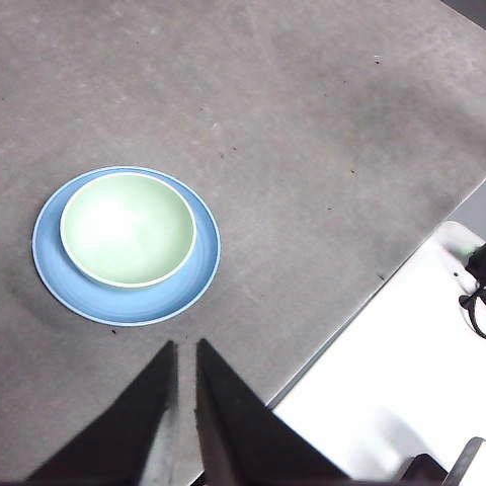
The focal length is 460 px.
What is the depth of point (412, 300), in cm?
53.7
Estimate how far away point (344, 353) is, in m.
0.491
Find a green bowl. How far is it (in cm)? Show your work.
Pixel: (127, 223)
Endpoints: (60, 229), (195, 229)
Size in pixels = 195 - 60 = 135 px
True size ≈ 14.7 cm
Depth = focal length * true size / size in pixels = 460 * 14.7 / 135 = 50.1 cm
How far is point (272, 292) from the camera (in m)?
0.518
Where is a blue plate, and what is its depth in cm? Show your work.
Pixel: (113, 306)
Endpoints: (32, 246), (220, 246)
Size in pixels = 220 - 32 = 188 px
True size ≈ 20.4 cm
Depth = focal length * true size / size in pixels = 460 * 20.4 / 188 = 49.9 cm
